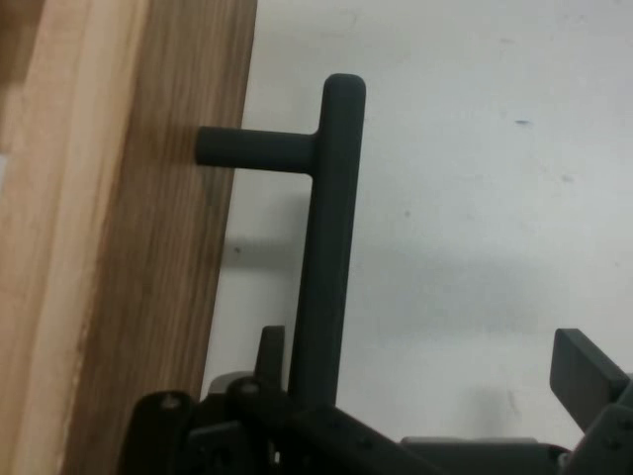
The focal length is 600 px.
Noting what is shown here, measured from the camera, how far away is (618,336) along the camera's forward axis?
0.246 m

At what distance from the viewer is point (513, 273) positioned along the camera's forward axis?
25.7cm

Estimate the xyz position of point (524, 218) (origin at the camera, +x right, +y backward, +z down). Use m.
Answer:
(0.091, -0.263, -0.008)

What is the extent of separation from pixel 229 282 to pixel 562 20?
0.652 ft

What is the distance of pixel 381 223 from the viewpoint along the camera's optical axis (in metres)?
0.269

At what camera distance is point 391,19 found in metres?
0.296

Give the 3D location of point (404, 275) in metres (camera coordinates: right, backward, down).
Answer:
(0.038, -0.262, 0.017)

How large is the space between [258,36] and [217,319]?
5.63 inches

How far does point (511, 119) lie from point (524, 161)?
2.1 centimetres

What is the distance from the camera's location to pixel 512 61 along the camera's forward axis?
0.283 m

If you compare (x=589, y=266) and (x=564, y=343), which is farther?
(x=589, y=266)

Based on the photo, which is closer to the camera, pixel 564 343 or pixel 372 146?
pixel 564 343

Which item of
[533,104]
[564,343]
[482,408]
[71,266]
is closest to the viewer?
[71,266]

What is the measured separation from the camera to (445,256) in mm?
262

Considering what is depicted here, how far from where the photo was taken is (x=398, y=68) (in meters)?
0.288

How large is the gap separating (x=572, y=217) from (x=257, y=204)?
5.48 inches

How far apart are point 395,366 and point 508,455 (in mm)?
144

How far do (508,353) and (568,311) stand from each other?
0.100 feet

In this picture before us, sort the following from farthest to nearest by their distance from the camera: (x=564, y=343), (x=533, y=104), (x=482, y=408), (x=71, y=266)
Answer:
(x=533, y=104) > (x=482, y=408) > (x=564, y=343) > (x=71, y=266)

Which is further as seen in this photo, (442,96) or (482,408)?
(442,96)

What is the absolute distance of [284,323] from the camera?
26.2 cm

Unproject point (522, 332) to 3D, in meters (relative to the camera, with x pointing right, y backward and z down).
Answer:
(0.085, -0.250, 0.040)

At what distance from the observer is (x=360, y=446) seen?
0.101 m
